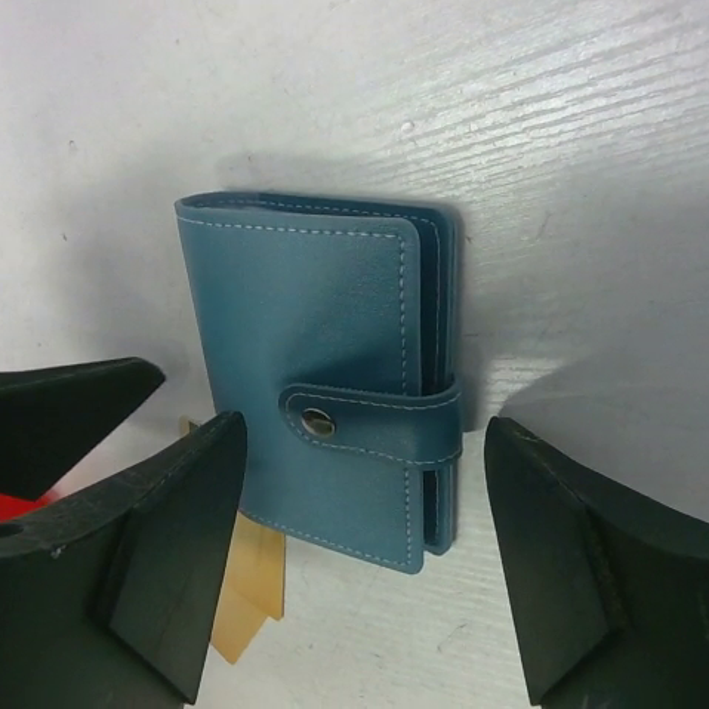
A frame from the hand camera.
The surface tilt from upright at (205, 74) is 90 degrees.
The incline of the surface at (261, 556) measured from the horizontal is 1 degree.
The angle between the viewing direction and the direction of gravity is 43 degrees.
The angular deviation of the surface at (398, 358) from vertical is 79 degrees.
